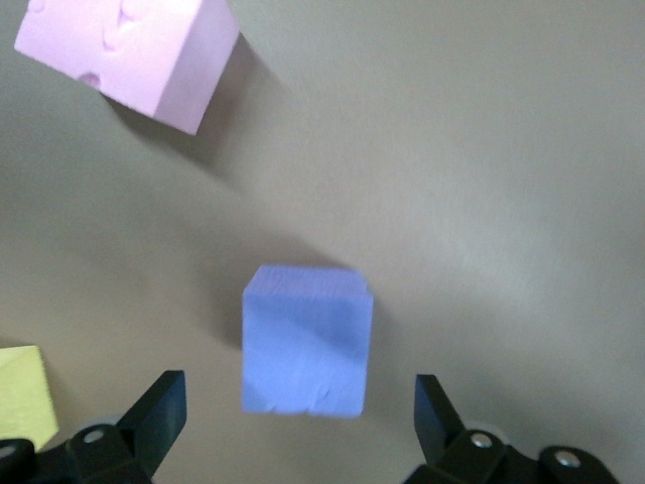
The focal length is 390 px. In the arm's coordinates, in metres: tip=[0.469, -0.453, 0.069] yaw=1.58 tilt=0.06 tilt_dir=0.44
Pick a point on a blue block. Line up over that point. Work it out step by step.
Blue block: at (305, 315)
Spot straight below the gripper: (302, 381)
Gap right in the picture ≈ 0.003 m
Gap up in the picture ≈ 0.031 m
Picture right, in the arm's axes = (cos(yaw), sin(yaw)) = (cos(1.58), sin(1.58)) = (-0.009, 1.000)
Picture up, in the arm's axes = (-sin(yaw), cos(yaw)) = (-1.000, -0.009)
Move = gap right * picture right + gap up * picture up = 0.003 * (-0.009, 1.000) + 0.031 * (-1.000, -0.009) = (-0.031, 0.003) m
New position = tip + move = (0.469, -0.453) + (-0.031, 0.003) = (0.438, -0.450) m
Distance to move = sqrt((-0.031)^2 + 0.003^2) = 0.031 m
Lined up to begin with (within 0.02 m)? 0.031 >= 0.02, so no
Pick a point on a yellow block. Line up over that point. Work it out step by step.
Yellow block: at (27, 415)
Spot straight below the gripper: (302, 381)
Gap right in the picture ≈ -0.162 m
Gap up in the picture ≈ -0.041 m
Picture right, in the arm's axes = (cos(yaw), sin(yaw)) = (cos(1.58), sin(1.58)) = (-0.009, 1.000)
Picture up, in the arm's axes = (-sin(yaw), cos(yaw)) = (-1.000, -0.009)
Move = gap right * picture right + gap up * picture up = -0.162 * (-0.009, 1.000) + (-0.041) * (-1.000, -0.009) = (0.042, -0.162) m
New position = tip + move = (0.469, -0.453) + (0.042, -0.162) = (0.511, -0.615) m
Distance to move = sqrt(0.042^2 + (-0.162)^2) = 0.167 m
Lined up to begin with (within 0.02 m)? 0.167 >= 0.02, so no
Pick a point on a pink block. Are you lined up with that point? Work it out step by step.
Pink block: at (155, 54)
Spot straight below the gripper: (302, 381)
Gap right in the picture ≈ -0.054 m
Gap up in the picture ≈ 0.141 m
Picture right, in the arm's axes = (cos(yaw), sin(yaw)) = (cos(1.58), sin(1.58)) = (-0.009, 1.000)
Picture up, in the arm's axes = (-sin(yaw), cos(yaw)) = (-1.000, -0.009)
Move = gap right * picture right + gap up * picture up = -0.054 * (-0.009, 1.000) + 0.141 * (-1.000, -0.009) = (-0.141, -0.055) m
New position = tip + move = (0.469, -0.453) + (-0.141, -0.055) = (0.328, -0.508) m
Distance to move = sqrt((-0.141)^2 + (-0.055)^2) = 0.151 m
Lined up (within 0.02 m)? 0.151 >= 0.02, so no
